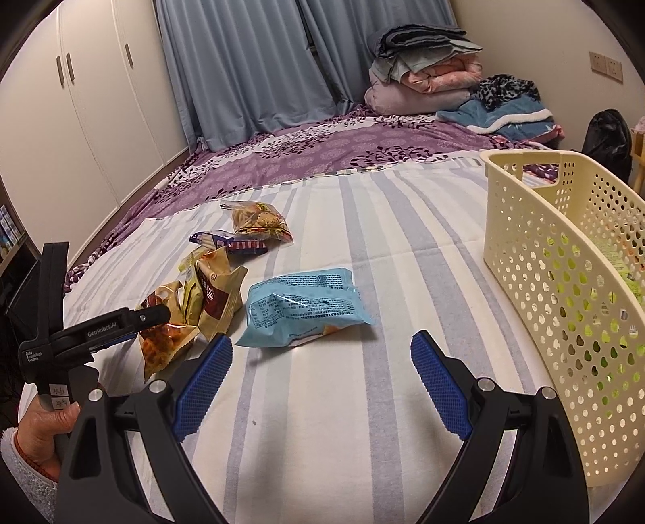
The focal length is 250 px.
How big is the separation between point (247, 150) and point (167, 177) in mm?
465

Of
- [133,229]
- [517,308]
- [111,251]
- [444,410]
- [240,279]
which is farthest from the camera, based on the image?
[133,229]

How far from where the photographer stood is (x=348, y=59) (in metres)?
1.080

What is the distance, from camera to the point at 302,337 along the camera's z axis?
191mm

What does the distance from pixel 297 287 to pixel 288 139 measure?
1.093 meters

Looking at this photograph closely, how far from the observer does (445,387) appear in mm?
76

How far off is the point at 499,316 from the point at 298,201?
1.148 feet

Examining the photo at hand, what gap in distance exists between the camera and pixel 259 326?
0.584 ft

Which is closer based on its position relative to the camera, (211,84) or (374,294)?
(374,294)

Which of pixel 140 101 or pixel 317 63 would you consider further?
pixel 317 63

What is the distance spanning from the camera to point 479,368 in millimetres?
139

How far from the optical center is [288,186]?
651 millimetres

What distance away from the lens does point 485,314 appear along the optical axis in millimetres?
169

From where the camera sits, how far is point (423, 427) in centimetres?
12.2

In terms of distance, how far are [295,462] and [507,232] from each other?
0.731 ft

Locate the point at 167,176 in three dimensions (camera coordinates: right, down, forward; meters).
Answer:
(-0.843, -0.486, 1.100)

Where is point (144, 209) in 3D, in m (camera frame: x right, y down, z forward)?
(-0.802, -0.256, 0.890)

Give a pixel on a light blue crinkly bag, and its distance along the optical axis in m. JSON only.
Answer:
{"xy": [302, 310], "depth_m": 0.179}
